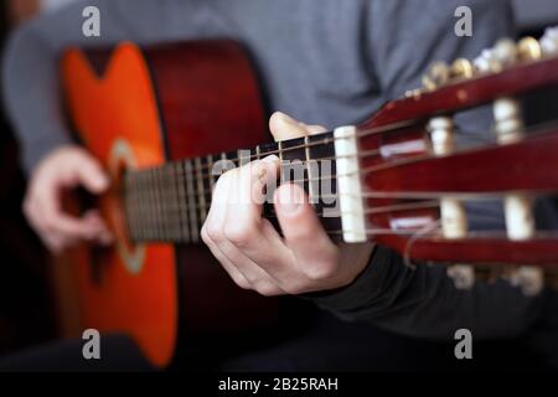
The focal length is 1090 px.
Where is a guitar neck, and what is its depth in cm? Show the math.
Location: (197, 178)
Endpoints: (125, 207), (334, 168)
Size in the image = √((334 - 125)² + (207 - 168)²) = 213 px
True size ≈ 14.9 cm
Distance = focal length × true size / size in the image = 1090 × 14.9 / 213 = 76.2 cm
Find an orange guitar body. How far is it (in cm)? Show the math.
Location: (151, 135)
Endpoints: (159, 49), (161, 364)
Size in the image = √((161 - 159)² + (364 - 49)²) = 315 px
True size ≈ 25.3 cm
Distance = focal length × true size / size in the image = 1090 × 25.3 / 315 = 87.5 cm
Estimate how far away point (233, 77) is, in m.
0.86
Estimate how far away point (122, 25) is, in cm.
101.6
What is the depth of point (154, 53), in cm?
88.1
